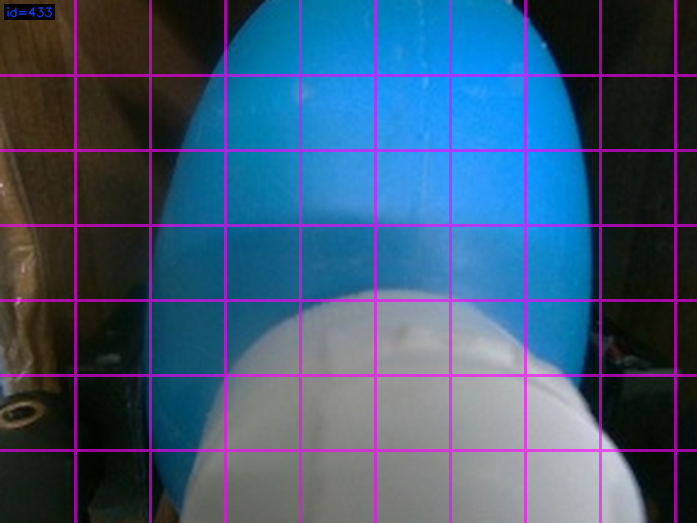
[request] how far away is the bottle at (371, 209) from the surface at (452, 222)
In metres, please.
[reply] 0.012m.
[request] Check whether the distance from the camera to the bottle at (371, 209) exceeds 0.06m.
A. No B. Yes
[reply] B
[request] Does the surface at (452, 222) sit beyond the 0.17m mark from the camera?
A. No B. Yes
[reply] A
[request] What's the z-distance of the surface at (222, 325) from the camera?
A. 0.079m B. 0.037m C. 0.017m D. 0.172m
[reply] A
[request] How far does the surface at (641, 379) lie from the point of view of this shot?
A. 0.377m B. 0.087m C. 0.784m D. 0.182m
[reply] B
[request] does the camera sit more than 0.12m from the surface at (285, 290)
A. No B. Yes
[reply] A
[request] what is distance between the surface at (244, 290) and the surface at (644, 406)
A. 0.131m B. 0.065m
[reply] B
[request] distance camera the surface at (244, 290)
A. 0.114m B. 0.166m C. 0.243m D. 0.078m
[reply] D
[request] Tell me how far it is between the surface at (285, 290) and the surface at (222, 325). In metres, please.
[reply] 0.011m.
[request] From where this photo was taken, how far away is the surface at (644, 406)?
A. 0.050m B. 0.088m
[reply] B
